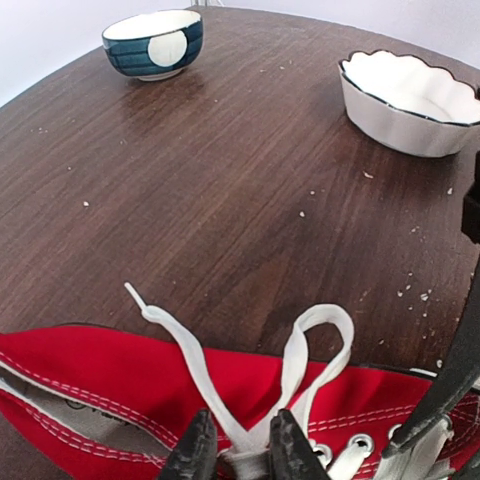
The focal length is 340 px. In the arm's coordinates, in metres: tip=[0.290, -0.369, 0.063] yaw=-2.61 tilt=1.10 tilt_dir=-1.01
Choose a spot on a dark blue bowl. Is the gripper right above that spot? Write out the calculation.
Dark blue bowl: at (151, 47)
Going straight down, the gripper lands at: (242, 425)
Offset right in the image ≈ -0.088 m
Offset up in the image ≈ 0.313 m
Image right, in the arm's axes = (cos(yaw), sin(yaw)) = (cos(-2.61), sin(-2.61)) = (-0.862, -0.507)
Image up, in the arm's axes = (-sin(yaw), cos(yaw)) = (0.507, -0.862)
Move = offset right × image right + offset up × image up = -0.088 × (-0.862, -0.507) + 0.313 × (0.507, -0.862) = (0.235, -0.225) m
New position = tip + move = (0.290, -0.369) + (0.235, -0.225) = (0.525, -0.594) m
Length of the move = √(0.235² + (-0.225)²) = 0.325 m
Lined up (within 0.02 m)? 0.325 ≥ 0.02, so no
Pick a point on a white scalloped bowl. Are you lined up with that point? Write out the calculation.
White scalloped bowl: at (428, 104)
Going straight down, the gripper lands at: (242, 425)
Offset right in the image ≈ 0.188 m
Offset up in the image ≈ 0.276 m
Image right, in the arm's axes = (cos(yaw), sin(yaw)) = (cos(-2.61), sin(-2.61)) = (-0.862, -0.507)
Image up, in the arm's axes = (-sin(yaw), cos(yaw)) = (0.507, -0.862)
Move = offset right × image right + offset up × image up = 0.188 × (-0.862, -0.507) + 0.276 × (0.507, -0.862) = (-0.022, -0.333) m
New position = tip + move = (0.290, -0.369) + (-0.022, -0.333) = (0.268, -0.702) m
Length of the move = √((-0.022)² + (-0.333)²) = 0.334 m
Lined up (within 0.02 m)? 0.334 ≥ 0.02, so no
